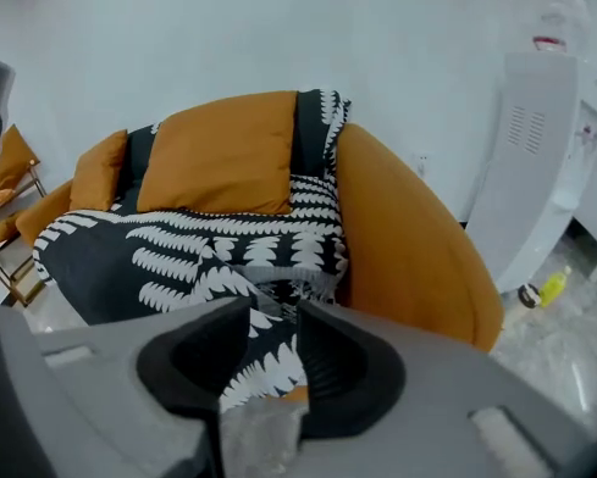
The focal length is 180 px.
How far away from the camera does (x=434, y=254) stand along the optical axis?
13.4 cm

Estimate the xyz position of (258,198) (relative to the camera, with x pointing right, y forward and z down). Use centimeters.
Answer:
(-9.5, 42.1, -9.7)

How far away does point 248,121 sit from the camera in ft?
1.398

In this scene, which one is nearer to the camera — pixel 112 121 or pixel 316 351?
pixel 316 351

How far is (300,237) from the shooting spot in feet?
0.919

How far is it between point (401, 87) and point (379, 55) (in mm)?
134

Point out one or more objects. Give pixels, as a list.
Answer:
- white water dispenser (540, 140)
- blanket (246, 367)
- small yellow bottle (553, 285)

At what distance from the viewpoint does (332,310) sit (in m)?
0.098

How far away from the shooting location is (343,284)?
11.52 inches

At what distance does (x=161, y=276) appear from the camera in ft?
1.011

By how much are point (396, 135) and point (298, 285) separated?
2.203 ft

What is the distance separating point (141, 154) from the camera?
0.602 metres

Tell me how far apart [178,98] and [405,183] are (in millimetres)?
880

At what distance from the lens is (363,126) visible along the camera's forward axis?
588mm

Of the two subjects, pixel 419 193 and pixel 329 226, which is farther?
pixel 329 226

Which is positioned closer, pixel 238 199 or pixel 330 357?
pixel 330 357

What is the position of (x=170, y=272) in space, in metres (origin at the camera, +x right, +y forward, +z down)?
(-0.251, 0.315, 0.075)

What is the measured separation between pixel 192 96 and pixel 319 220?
721 mm
